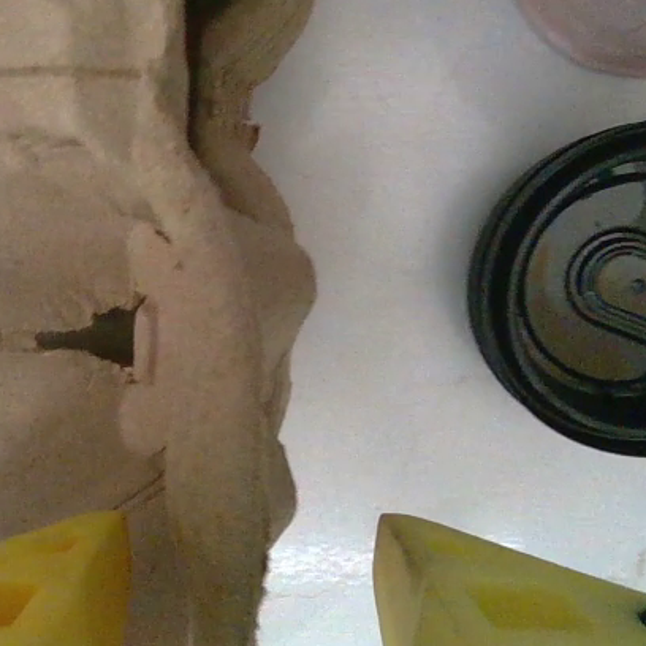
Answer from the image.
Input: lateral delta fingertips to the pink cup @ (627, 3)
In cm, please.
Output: 8.4 centimetres to the right
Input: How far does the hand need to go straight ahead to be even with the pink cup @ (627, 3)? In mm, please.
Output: 88 millimetres
